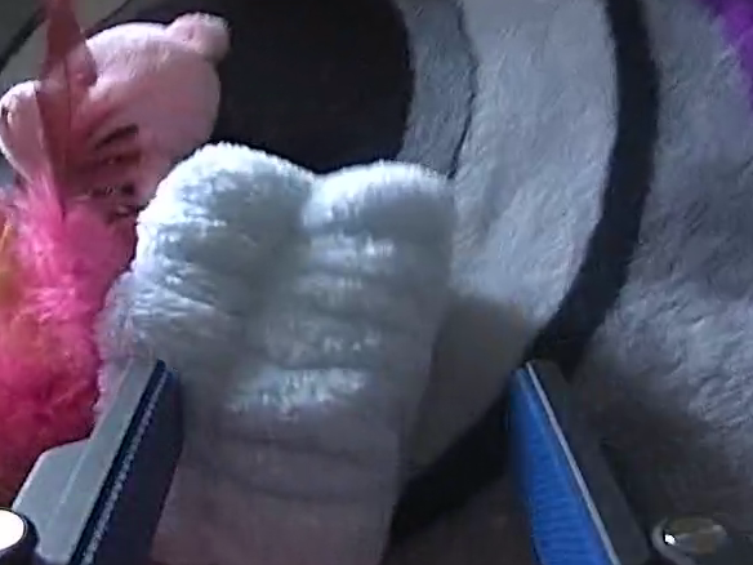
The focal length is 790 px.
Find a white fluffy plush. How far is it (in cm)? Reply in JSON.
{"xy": [295, 296], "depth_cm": 12.1}
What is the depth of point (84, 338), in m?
0.127
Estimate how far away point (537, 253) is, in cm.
16.0
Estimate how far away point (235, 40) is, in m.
0.238
